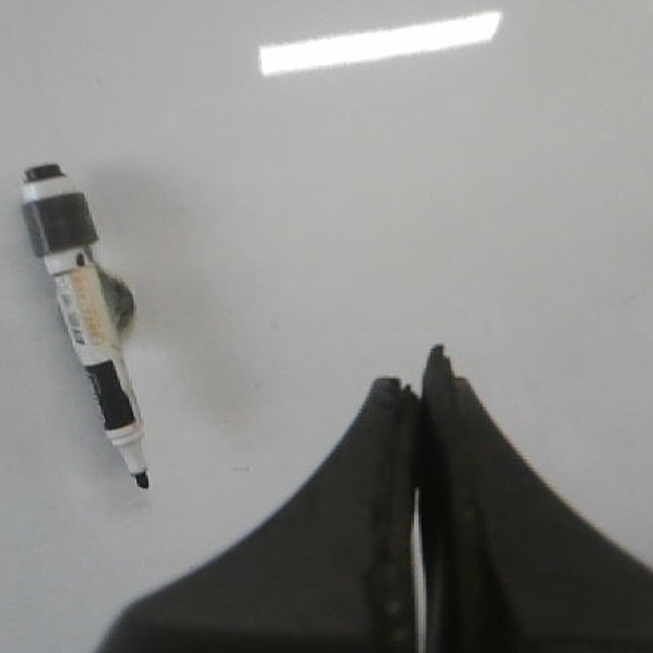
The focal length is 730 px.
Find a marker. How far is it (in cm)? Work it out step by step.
Location: (88, 319)
Opposite edges: (40, 166), (147, 487)
Size in pixels = √((147 - 40)² + (487 - 166)²) = 338 px
Physical size ≈ 14.0 cm
Depth = focal length × physical size / size in pixels = 730 × 14.0 / 338 = 30.2 cm
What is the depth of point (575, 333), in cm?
37.9
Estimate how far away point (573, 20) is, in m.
0.348
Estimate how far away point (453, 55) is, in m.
0.337
